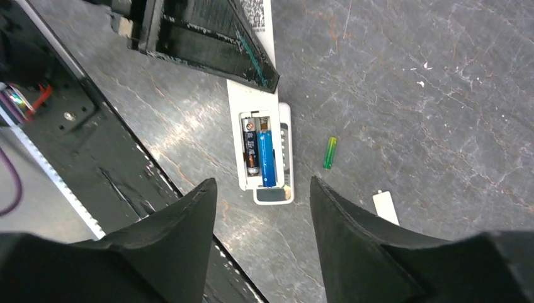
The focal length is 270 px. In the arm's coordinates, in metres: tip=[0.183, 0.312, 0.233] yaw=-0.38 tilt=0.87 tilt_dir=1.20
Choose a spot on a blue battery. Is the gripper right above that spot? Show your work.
Blue battery: pixel (267, 166)
Going straight down, the gripper lands at: (264, 174)
Gap right in the picture: about 0.002 m
Gap up in the picture: about 0.005 m
Picture right, in the arm's axes = (cos(yaw), sin(yaw)) = (cos(-0.38), sin(-0.38)) = (0.929, -0.371)
Picture up, in the arm's axes = (-sin(yaw), cos(yaw)) = (0.371, 0.929)
Move = gap right * picture right + gap up * picture up = 0.002 * (0.929, -0.371) + 0.005 * (0.371, 0.929) = (0.004, 0.004) m
New position = tip + move = (0.183, 0.312) + (0.004, 0.004) = (0.187, 0.316) m
Distance to move = sqrt(0.004^2 + 0.004^2) = 0.006 m
Lined up (within 0.02 m)? 0.006 < 0.02, so yes
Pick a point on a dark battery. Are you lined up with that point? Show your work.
Dark battery: pixel (249, 121)
Going straight down, the gripper lands at: (264, 174)
Gap right in the picture: about -0.010 m
Gap up in the picture: about 0.039 m
Picture right, in the arm's axes = (cos(yaw), sin(yaw)) = (cos(-0.38), sin(-0.38)) = (0.929, -0.371)
Picture up, in the arm's axes = (-sin(yaw), cos(yaw)) = (0.371, 0.929)
Move = gap right * picture right + gap up * picture up = -0.010 * (0.929, -0.371) + 0.039 * (0.371, 0.929) = (0.005, 0.040) m
New position = tip + move = (0.183, 0.312) + (0.005, 0.040) = (0.188, 0.352) m
Distance to move = sqrt(0.005^2 + 0.040^2) = 0.040 m
Lined up (within 0.02 m)? 0.040 >= 0.02, so no
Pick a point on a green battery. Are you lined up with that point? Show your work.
Green battery: pixel (332, 141)
Going straight down, the gripper lands at: (264, 174)
Gap right in the picture: about 0.088 m
Gap up in the picture: about 0.028 m
Picture right, in the arm's axes = (cos(yaw), sin(yaw)) = (cos(-0.38), sin(-0.38)) = (0.929, -0.371)
Picture up, in the arm's axes = (-sin(yaw), cos(yaw)) = (0.371, 0.929)
Move = gap right * picture right + gap up * picture up = 0.088 * (0.929, -0.371) + 0.028 * (0.371, 0.929) = (0.092, -0.007) m
New position = tip + move = (0.183, 0.312) + (0.092, -0.007) = (0.275, 0.305) m
Distance to move = sqrt(0.092^2 + (-0.007)^2) = 0.092 m
Lined up (within 0.02 m)? 0.092 >= 0.02, so no
